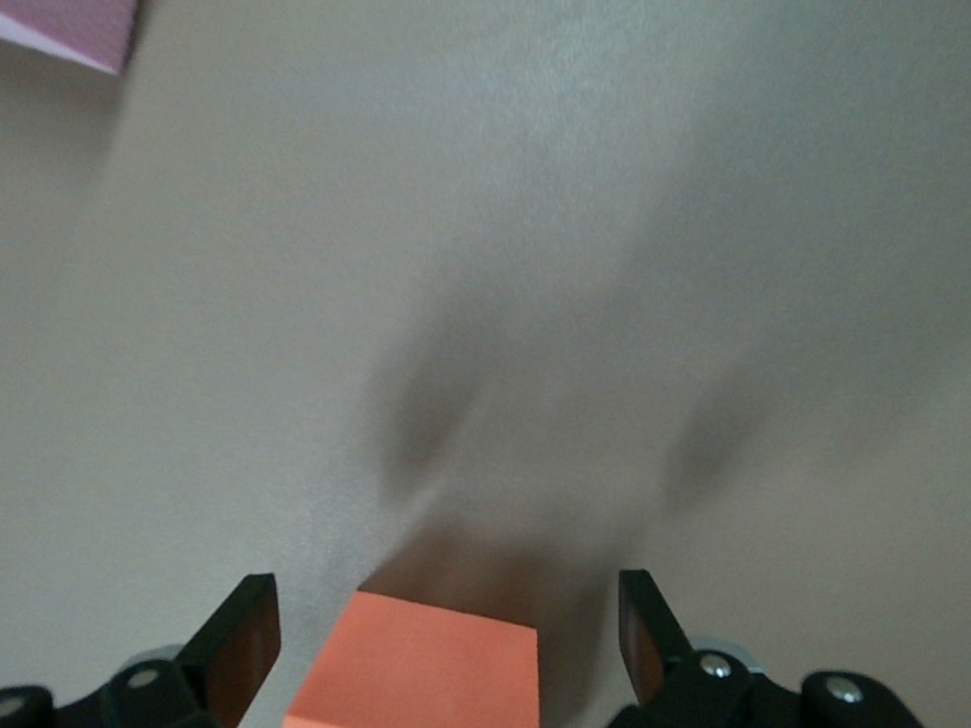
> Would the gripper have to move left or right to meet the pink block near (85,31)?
I'd say left.
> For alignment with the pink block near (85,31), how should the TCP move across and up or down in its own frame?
Move 98 mm to the left and 150 mm up.
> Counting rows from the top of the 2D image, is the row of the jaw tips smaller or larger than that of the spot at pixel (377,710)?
The row number is smaller for the jaw tips.
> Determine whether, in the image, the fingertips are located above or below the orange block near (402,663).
In the image, the fingertips are above the orange block near (402,663).
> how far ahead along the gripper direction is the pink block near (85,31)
Around 11 mm to go.
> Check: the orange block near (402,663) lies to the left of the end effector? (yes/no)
yes
